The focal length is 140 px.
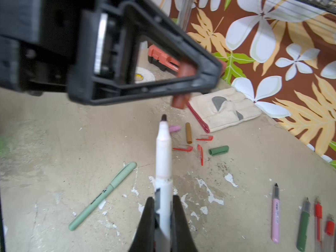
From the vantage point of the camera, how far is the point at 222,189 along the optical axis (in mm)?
314

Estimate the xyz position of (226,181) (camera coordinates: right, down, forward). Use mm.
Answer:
(130, 117, 327)

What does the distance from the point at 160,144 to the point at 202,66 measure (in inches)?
2.04

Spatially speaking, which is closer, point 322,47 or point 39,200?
point 39,200

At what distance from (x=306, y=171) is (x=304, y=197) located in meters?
0.09

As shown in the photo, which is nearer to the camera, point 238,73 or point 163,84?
point 163,84

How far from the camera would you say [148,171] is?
0.29 m

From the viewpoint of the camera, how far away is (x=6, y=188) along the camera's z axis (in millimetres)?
217

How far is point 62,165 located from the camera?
0.26 m

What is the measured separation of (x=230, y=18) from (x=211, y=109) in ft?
1.19

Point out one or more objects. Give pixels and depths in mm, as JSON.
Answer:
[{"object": "white pen", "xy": [163, 157], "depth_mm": 75}, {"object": "pink cap", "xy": [173, 128], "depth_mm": 370}]

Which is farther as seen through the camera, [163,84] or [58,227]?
[58,227]

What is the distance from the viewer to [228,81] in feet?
2.11

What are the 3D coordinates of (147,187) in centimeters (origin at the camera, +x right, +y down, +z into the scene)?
(-4.0, 11.2, 27.6)

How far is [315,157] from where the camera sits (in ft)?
1.50

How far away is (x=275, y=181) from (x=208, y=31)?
58.8cm

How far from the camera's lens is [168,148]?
0.07m

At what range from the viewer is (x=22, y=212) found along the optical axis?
8.09 inches
